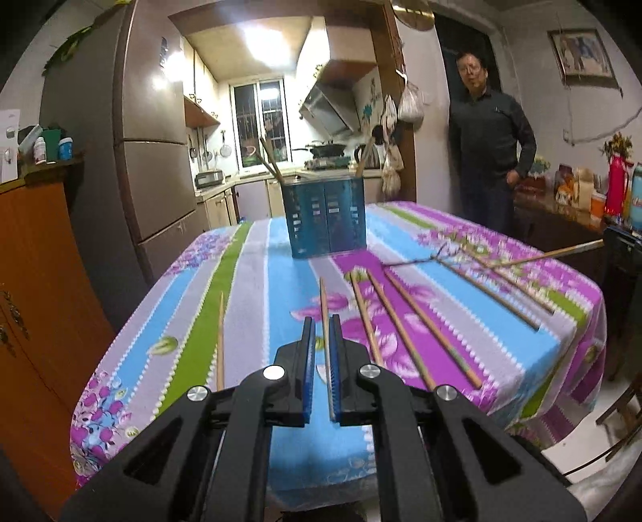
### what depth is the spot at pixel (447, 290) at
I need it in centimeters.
30.4 centimeters

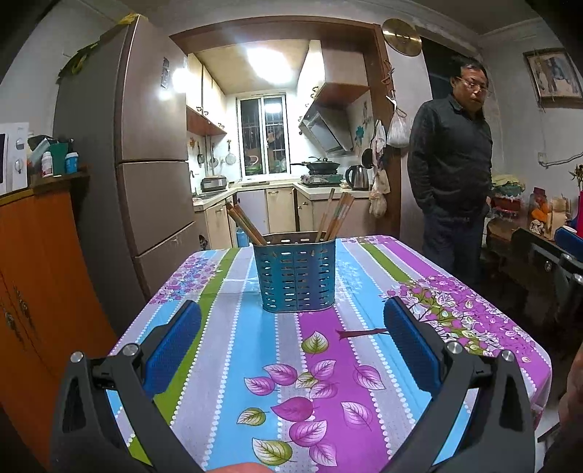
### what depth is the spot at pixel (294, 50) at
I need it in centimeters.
174.9 centimeters

